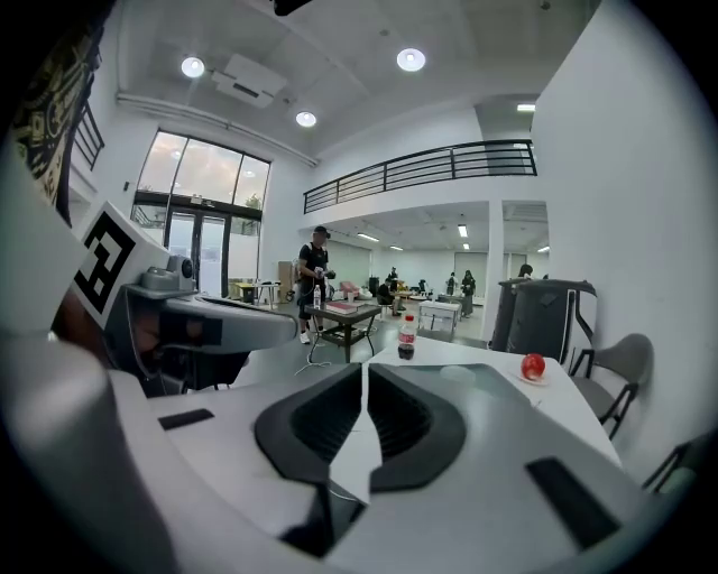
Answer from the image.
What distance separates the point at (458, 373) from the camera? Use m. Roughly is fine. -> 0.3 meters.
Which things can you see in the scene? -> There are gripper jaws, tables, a bottle of dark drink, a round red item, chairs, people, ceiling lights and a railing.
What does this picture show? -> A wide fisheye view from a gripper shows a bright, high-ceilinged white room with tables, several people and a railed upper level.
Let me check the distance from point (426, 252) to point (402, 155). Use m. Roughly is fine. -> 3.6 meters.
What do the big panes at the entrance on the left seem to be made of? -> They seem to be made of glass.
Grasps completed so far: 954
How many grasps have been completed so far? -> 954 grasps
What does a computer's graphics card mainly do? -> It mainly produces the images that are shown on a screen.
